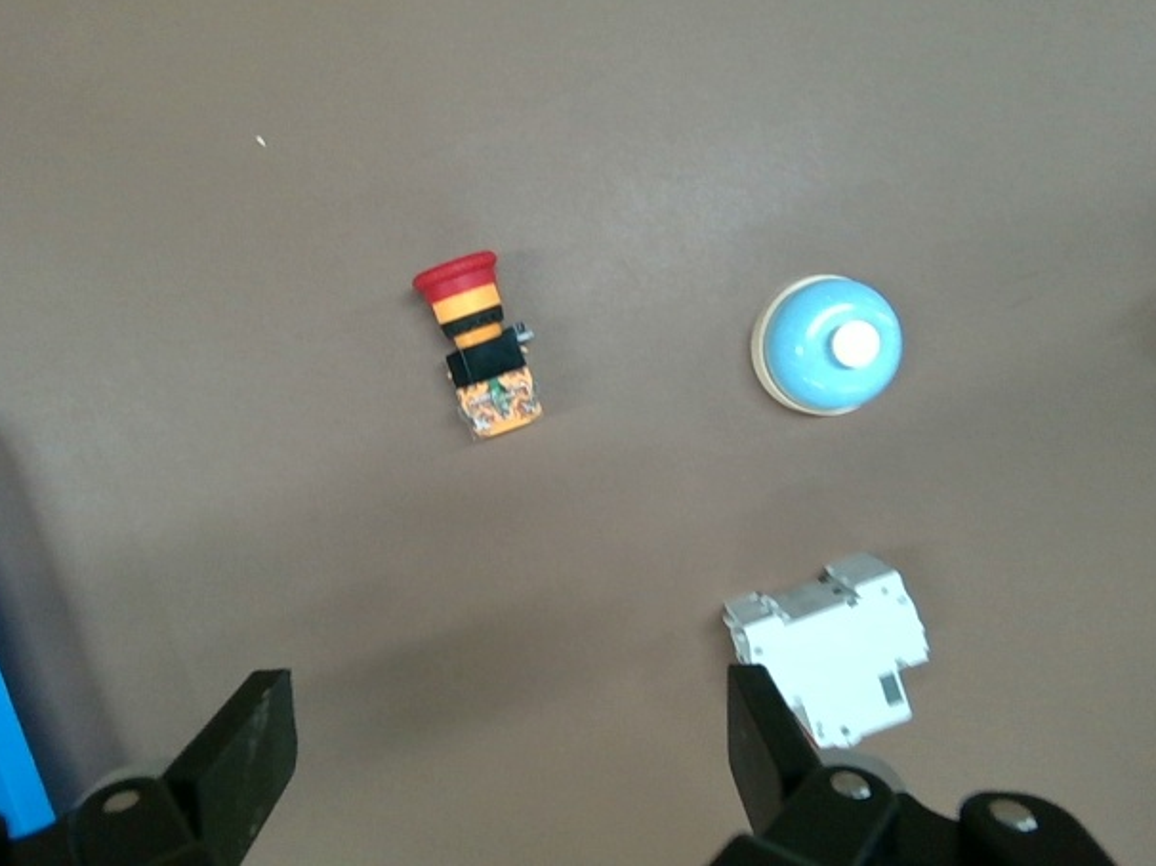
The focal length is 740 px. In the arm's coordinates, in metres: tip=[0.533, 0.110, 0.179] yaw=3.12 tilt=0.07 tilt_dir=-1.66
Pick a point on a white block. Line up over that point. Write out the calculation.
White block: at (826, 647)
Where the gripper would land: (531, 518)
Error right in the picture ≈ 0.130 m
Error up in the picture ≈ -0.054 m
Picture right, in the arm's axes = (cos(yaw), sin(yaw)) = (cos(3.12), sin(3.12)) = (-1.000, 0.022)
Picture up, in the arm's axes = (-sin(yaw), cos(yaw)) = (-0.022, -1.000)
Move = error right * picture right + error up * picture up = 0.130 * (-1.000, 0.022) + (-0.054) * (-0.022, -1.000) = (-0.129, 0.057) m
Target = tip + move = (0.533, 0.110) + (-0.129, 0.057) = (0.404, 0.167) m
Distance to move = sqrt((-0.129)^2 + 0.057^2) = 0.141 m
Lined up to begin with (within 0.02 m)? 0.141 >= 0.02, so no
